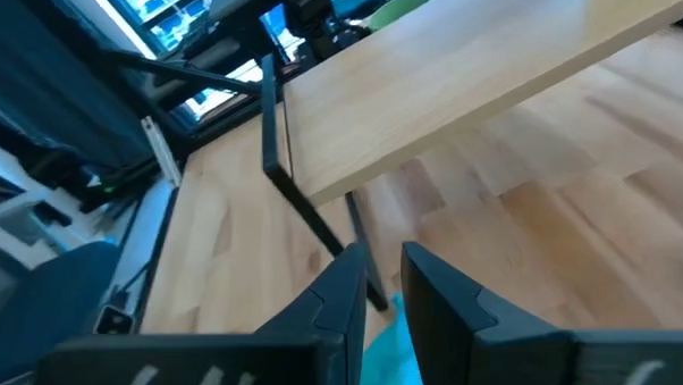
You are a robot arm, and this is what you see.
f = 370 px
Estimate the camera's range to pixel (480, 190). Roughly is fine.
approx. 36 cm
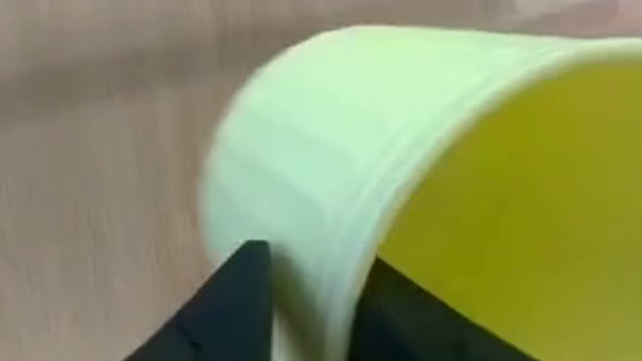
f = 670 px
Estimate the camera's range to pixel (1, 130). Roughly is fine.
approx. 17 cm
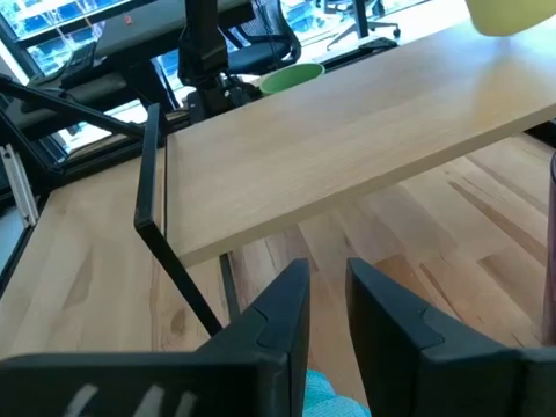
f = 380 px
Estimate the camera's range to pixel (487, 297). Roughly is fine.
approx. 31 cm
